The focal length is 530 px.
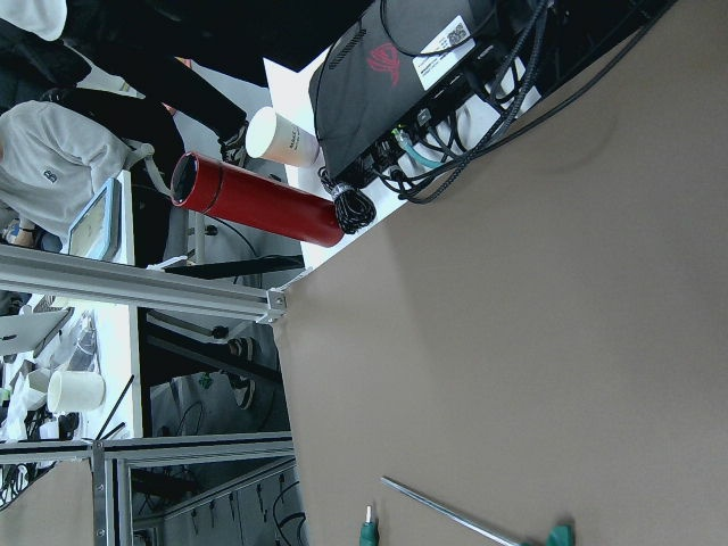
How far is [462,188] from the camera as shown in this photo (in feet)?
1.63

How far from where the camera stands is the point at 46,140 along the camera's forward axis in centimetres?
157.2

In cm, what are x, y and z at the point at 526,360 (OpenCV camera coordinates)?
(13.0, 6.8, 42.8)

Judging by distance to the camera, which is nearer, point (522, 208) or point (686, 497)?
point (686, 497)

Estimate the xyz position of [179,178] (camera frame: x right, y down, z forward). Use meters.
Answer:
(-0.208, -0.110, 0.594)

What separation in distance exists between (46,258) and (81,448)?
0.62 metres

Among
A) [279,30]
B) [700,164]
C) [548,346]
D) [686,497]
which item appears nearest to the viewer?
[686,497]

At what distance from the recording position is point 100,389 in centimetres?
114.6

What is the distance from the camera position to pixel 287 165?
0.81 meters

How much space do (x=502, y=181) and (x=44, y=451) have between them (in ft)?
2.99

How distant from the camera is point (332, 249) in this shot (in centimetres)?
71.0

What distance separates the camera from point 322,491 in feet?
1.84

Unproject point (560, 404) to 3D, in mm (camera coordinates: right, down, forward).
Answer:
(149, 98, 404)

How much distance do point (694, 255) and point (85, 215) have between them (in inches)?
61.27

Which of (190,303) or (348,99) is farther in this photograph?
(348,99)

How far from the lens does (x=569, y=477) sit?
390mm

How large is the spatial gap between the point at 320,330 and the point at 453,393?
19.2 cm

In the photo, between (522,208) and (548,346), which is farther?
(522,208)

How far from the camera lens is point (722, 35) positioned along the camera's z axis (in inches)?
14.31

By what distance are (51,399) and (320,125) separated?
2.828 feet

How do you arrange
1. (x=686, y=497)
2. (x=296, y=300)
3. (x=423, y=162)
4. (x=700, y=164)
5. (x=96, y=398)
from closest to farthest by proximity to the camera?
(x=686, y=497) → (x=700, y=164) → (x=423, y=162) → (x=296, y=300) → (x=96, y=398)

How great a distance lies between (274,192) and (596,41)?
14.47 inches

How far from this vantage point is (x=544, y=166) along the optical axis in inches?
17.39
